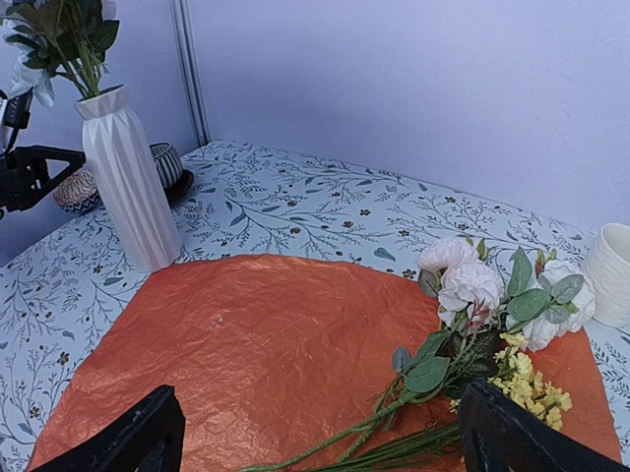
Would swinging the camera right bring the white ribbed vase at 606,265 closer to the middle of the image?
yes
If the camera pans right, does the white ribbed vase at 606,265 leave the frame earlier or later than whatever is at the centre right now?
later
